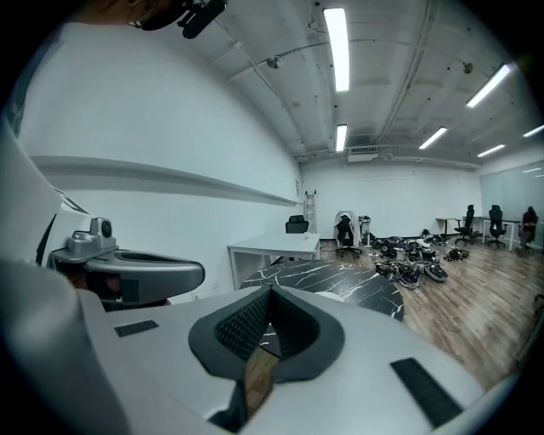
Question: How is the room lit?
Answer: By bright ceiling strip lights

Question: Straight-line distance, the table at x=340, y=278 to the spot at pixel x=268, y=205?
Answer: The actual distance between the table at x=340, y=278 and the spot at pixel x=268, y=205 is close to 1.96m.

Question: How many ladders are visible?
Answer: One

Question: Does the camera see the table at x=340, y=278 at a greater distance than the spot at pixel x=224, y=158? (yes/no)
Answer: no

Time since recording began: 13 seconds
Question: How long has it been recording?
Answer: 13 seconds

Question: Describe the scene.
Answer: A wide fisheye view shows a large room with white walls, a wood-look floor and ceiling strip lights. A white table and a dark marbled surface stand beyond the grey gripper in the foreground. Dark equipment is spread over the floor further back, with office chairs near the far side.

Question: What is the depth value of the spot at pixel x=367, y=253?
Answer: Looking through the camera, the spot at pixel x=367, y=253 is about 2.54m away.

